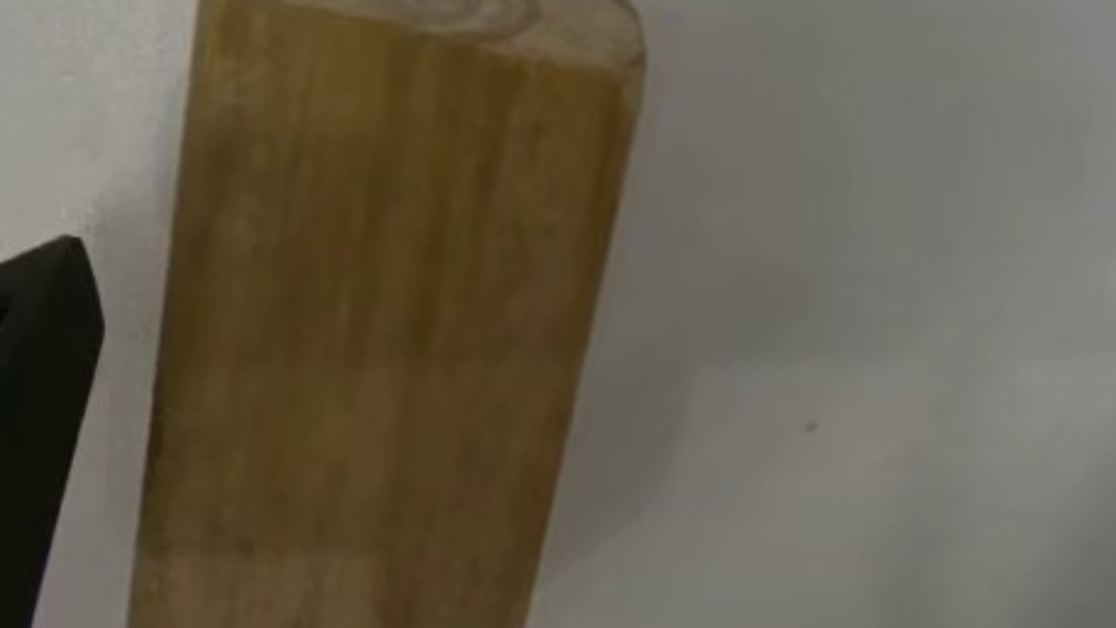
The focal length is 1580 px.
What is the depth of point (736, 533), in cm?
14.6
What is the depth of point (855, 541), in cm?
14.6
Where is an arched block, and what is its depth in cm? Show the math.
Position in the image: (379, 372)
Edges: (163, 330), (573, 412)
Apparent span = √((573 - 163)² + (412 - 330)²) = 418 px
Real span ≈ 2.8 cm
Depth = focal length · real span / apparent span = 1580 · 2.8 / 418 = 10.6 cm
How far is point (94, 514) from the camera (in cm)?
14.6
